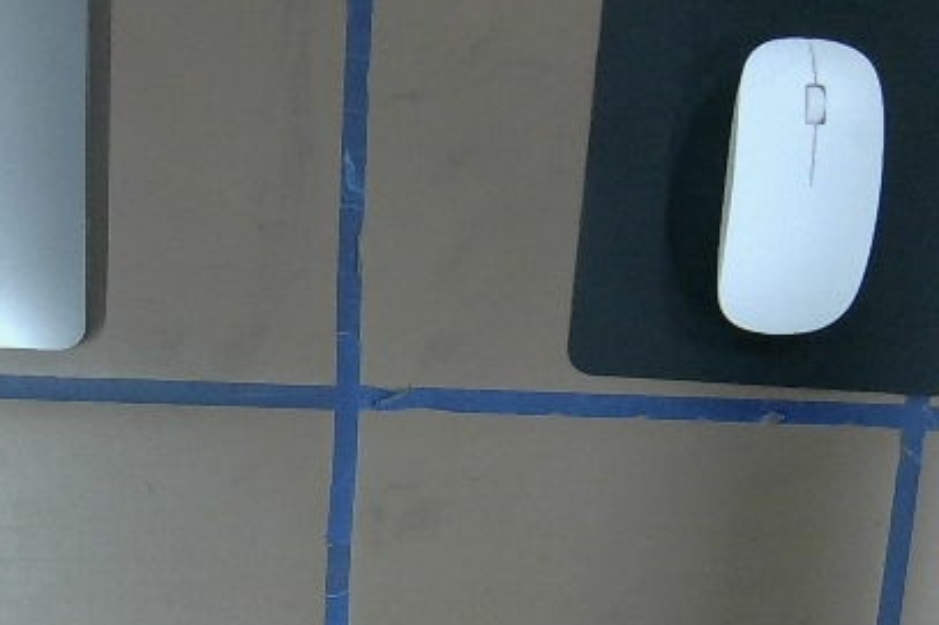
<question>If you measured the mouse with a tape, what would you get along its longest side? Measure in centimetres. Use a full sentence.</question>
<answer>Measured along its longest side, the mouse is about 11.3 centimeters.</answer>
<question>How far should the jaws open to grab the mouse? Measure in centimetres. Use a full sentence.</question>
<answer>The breadth of the mouse is about 6.1 centimeters.</answer>
